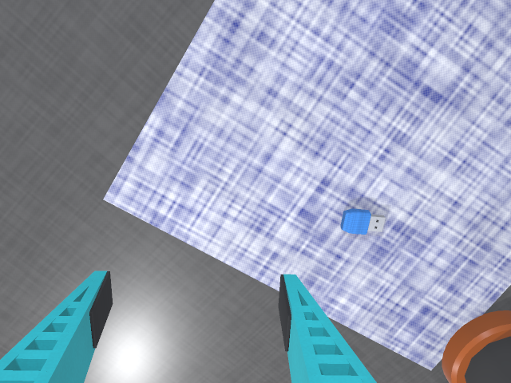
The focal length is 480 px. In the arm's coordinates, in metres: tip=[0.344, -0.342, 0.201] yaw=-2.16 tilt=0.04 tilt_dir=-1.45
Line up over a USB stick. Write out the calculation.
USB stick: at (361, 222)
Where the gripper would land: (203, 156)
Error right in the image: about 0.117 m
Error up in the image: about -0.046 m
Image right, in the arm's axes = (cos(yaw), sin(yaw)) = (cos(-2.16), sin(-2.16)) = (-0.556, -0.831)
Image up, in the arm's axes = (-sin(yaw), cos(yaw)) = (0.831, -0.556)
Move = error right * image right + error up * image up = 0.117 * (-0.556, -0.831) + (-0.046) * (0.831, -0.556) = (-0.103, -0.072) m
Target = tip + move = (0.344, -0.342) + (-0.103, -0.072) = (0.241, -0.414) m
Distance to move = sqrt((-0.103)^2 + (-0.072)^2) = 0.126 m
Lined up to begin with (within 0.02 m)? 0.126 >= 0.02, so no
